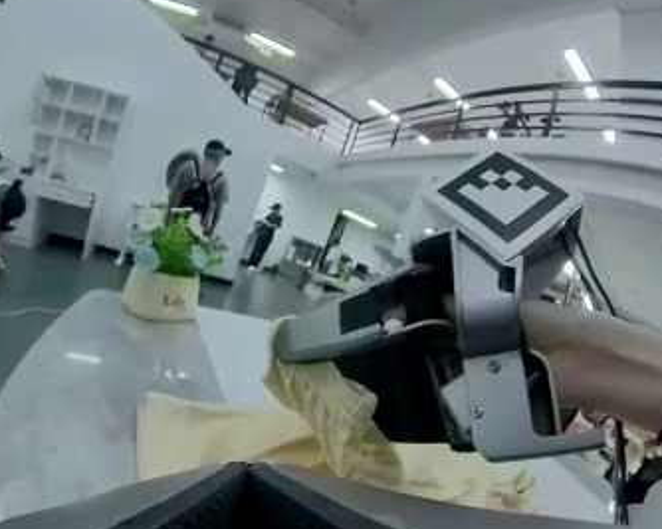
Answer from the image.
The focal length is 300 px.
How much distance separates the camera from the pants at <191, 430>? 0.208 meters
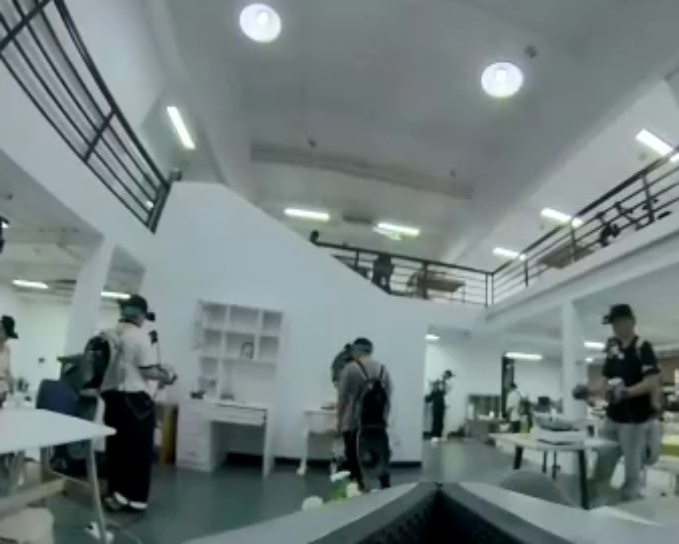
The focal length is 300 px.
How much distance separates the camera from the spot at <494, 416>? 5.838 meters
